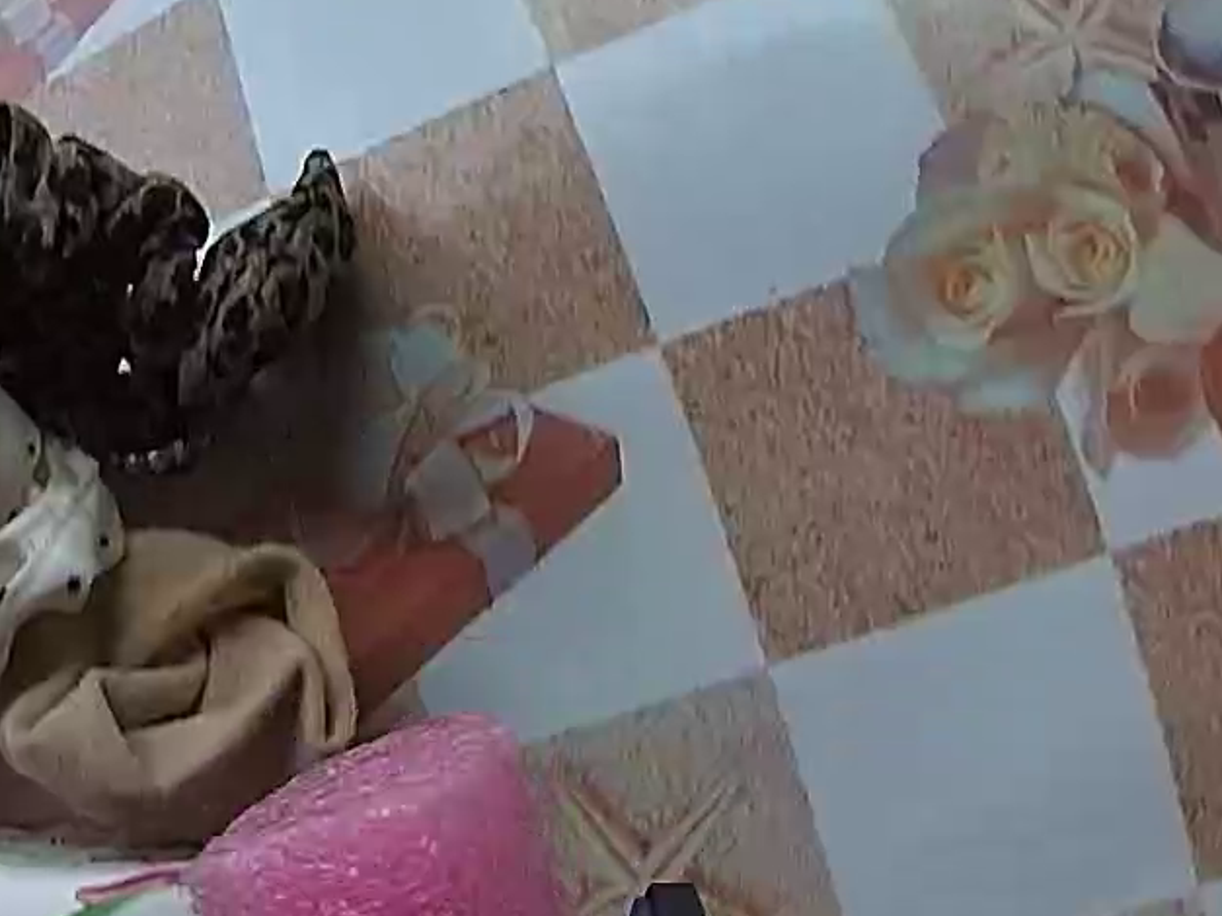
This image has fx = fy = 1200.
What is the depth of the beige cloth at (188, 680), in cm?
21.1
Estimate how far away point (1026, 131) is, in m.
0.195
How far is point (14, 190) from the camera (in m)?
0.182
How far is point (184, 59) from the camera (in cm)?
25.4
